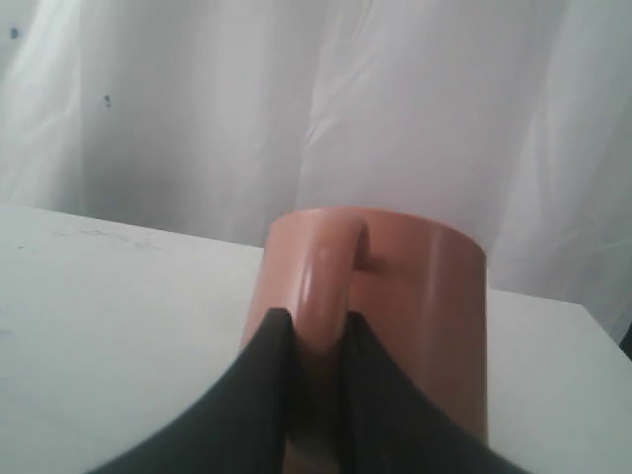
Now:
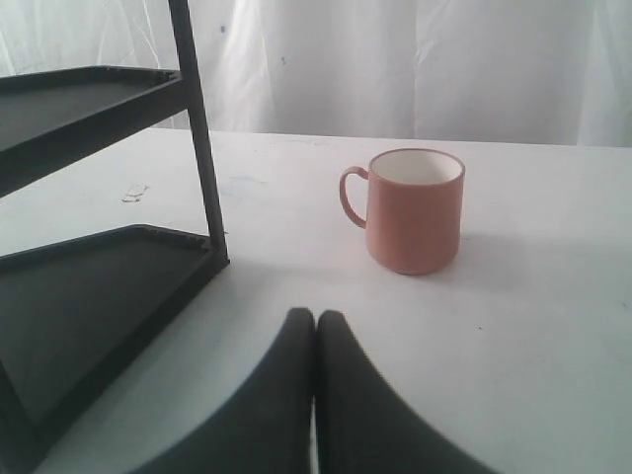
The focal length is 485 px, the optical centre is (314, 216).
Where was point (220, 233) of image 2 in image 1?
out of view
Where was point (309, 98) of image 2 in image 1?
[143, 162]
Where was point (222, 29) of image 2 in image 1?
[14, 33]
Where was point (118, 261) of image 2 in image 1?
out of view
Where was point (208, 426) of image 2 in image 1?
on the gripper
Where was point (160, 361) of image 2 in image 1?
out of view
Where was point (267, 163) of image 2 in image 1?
[36, 277]
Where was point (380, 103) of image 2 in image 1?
[250, 187]
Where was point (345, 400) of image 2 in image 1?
on the gripper
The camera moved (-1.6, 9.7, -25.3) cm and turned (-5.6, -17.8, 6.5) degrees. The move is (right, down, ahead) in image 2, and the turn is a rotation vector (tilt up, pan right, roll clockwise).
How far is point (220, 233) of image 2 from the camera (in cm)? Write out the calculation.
Same point in image 1: out of view, so can't triangulate
Depth by eye ≈ 44.3 cm
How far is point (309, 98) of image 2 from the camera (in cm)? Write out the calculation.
Same point in image 1: (143, 162)
Lens distortion: small
Without the rotation = (143, 162) rotated by (5.6, 17.8, -6.5) degrees = (292, 128)
Shift in y = 128 - 98 = 30 px
Pixels from centre = 128 - 216 = -88 px
Depth = (focal length * move down - pixels from centre * move ahead) / shift = (485 * 9.7 - (-88) * (-25.3)) / 30 = (4704.5 - 2226.4) / 30 = 2478.1 / 30 = 82.6 cm
